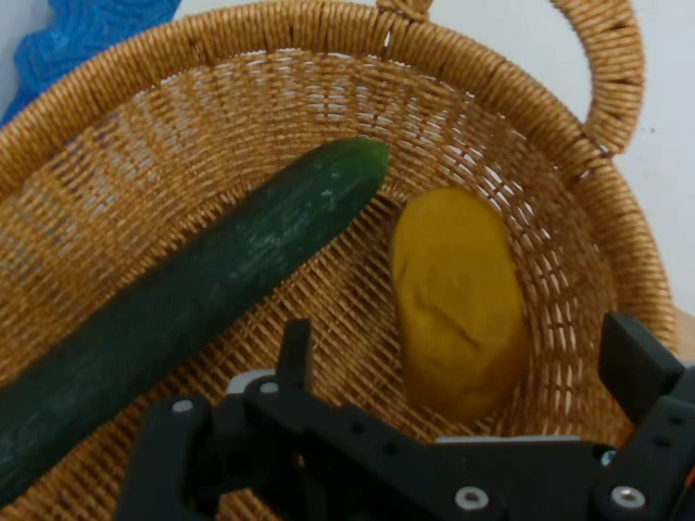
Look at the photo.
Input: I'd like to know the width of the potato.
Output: Maybe 4.6 centimetres.
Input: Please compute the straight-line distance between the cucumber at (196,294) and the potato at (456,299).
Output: Roughly 10.2 centimetres.
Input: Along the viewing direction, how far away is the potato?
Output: It's roughly 23.7 centimetres from the lens.
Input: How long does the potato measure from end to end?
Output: I'd say 9.1 centimetres.
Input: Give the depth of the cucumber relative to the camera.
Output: Depth: 25.9 centimetres.
